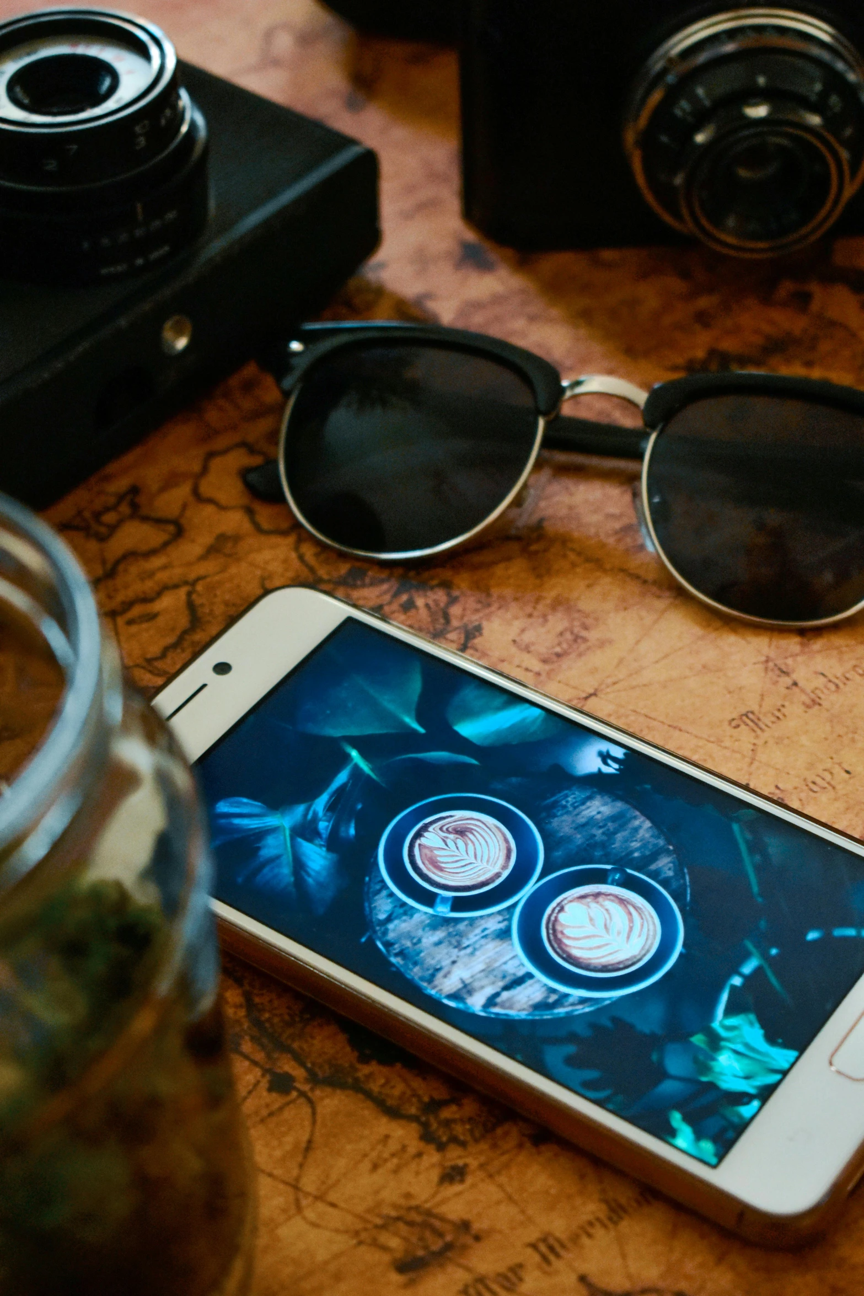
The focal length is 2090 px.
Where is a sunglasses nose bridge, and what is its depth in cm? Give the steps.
Position in the image: (602, 387)
Edges: (561, 384), (647, 393)
Size in the image = √((647 − 561)² + (393 − 384)²) = 86 px
Actual size ≈ 1.7 cm
Depth = focal length × actual size / size in the image = 2090 × 1.7 / 86 = 41.3 cm
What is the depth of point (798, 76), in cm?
40.4
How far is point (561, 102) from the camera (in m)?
0.423
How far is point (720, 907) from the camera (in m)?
0.342
